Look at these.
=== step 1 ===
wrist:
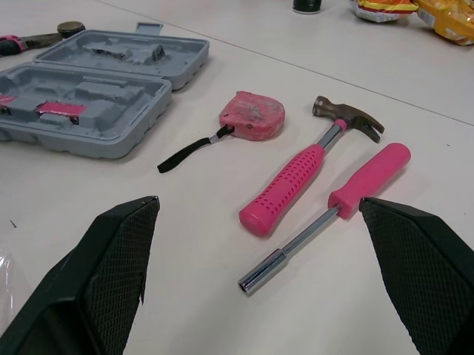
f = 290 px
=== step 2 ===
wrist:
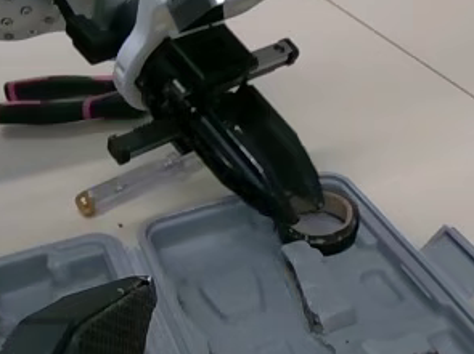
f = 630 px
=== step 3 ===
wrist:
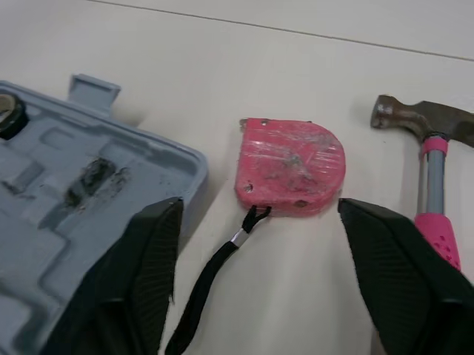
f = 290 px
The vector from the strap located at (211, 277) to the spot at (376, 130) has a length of 12.8 centimetres.
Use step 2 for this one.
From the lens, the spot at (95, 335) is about 8.0 centimetres away.
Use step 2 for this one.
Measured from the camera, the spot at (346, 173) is 38.3 centimetres away.
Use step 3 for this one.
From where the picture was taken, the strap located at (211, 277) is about 13.4 centimetres away.
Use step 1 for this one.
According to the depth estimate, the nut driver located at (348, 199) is 19.1 centimetres from the camera.
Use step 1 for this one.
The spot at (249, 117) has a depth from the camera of 26.5 centimetres.
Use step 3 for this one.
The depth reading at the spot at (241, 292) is 13.0 centimetres.
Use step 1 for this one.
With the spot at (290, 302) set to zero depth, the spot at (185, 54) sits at 24.3 centimetres.
